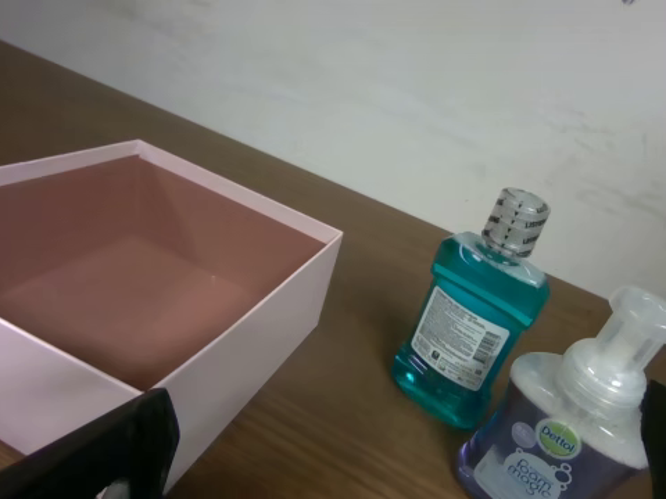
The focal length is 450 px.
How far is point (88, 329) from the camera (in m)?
0.306
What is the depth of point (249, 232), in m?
0.365
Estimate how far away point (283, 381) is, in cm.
32.0
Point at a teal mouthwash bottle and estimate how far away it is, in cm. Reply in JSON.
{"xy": [487, 295], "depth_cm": 28.2}
